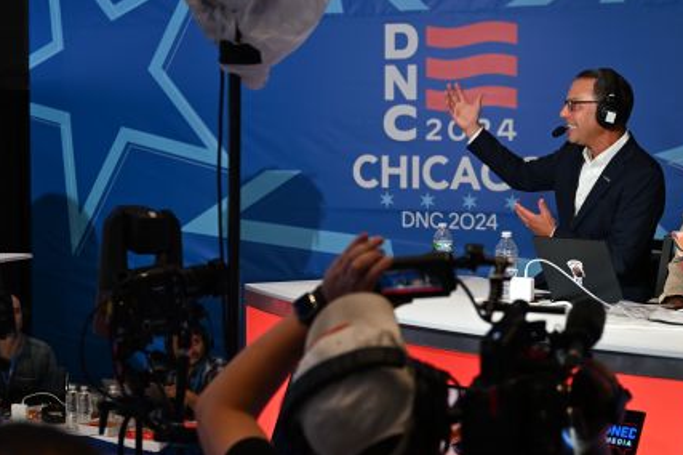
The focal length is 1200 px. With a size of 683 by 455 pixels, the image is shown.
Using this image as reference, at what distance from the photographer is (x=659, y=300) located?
362 cm

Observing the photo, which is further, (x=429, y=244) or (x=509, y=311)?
(x=429, y=244)

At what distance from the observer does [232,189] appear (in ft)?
7.01

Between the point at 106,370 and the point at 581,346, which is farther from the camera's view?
the point at 106,370

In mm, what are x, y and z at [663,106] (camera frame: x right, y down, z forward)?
(1446, -543, 5383)

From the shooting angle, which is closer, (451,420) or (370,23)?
(451,420)

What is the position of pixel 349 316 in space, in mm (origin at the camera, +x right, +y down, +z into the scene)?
(8, 90, 1211)

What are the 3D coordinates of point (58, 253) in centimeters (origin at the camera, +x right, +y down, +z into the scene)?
(-159, 15, 676)

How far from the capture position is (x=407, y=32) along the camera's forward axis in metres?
5.88

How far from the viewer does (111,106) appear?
21.5 feet

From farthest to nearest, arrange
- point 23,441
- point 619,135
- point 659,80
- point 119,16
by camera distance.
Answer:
point 119,16 → point 659,80 → point 619,135 → point 23,441

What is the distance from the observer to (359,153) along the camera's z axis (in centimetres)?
601

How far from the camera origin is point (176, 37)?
6.34 m

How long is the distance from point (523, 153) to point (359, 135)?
852mm

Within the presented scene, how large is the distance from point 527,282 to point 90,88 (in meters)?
3.72

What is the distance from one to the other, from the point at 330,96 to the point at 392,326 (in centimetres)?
493

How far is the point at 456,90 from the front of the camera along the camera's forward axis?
18.6 ft

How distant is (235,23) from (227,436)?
1.02 meters

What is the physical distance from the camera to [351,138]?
6.03 m

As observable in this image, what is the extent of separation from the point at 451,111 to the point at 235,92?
3436 mm

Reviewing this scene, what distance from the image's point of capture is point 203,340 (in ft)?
6.59

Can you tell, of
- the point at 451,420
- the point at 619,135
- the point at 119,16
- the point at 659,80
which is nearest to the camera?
the point at 451,420

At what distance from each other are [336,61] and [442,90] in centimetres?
59
